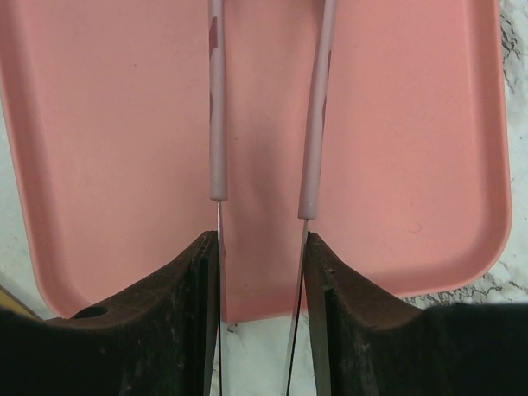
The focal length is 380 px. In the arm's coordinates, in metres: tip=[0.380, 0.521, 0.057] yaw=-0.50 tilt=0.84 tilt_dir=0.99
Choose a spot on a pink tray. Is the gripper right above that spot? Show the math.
Pink tray: at (99, 43)
Where the gripper would land: (260, 227)
Gap right in the image ≈ -0.072 m
Gap up in the image ≈ 0.085 m
Image right, in the arm's axes = (cos(yaw), sin(yaw)) = (cos(-0.50), sin(-0.50)) = (0.878, -0.479)
Image up, in the arm's axes = (-sin(yaw), cos(yaw)) = (0.479, 0.878)
Move = gap right × image right + gap up × image up = -0.072 × (0.878, -0.479) + 0.085 × (0.479, 0.878) = (-0.023, 0.109) m
Target = tip + move = (0.380, 0.521) + (-0.023, 0.109) = (0.357, 0.630) m
Distance to move = √((-0.023)² + 0.109²) = 0.111 m
Lined up (within 0.02 m)? 0.111 ≥ 0.02, so no
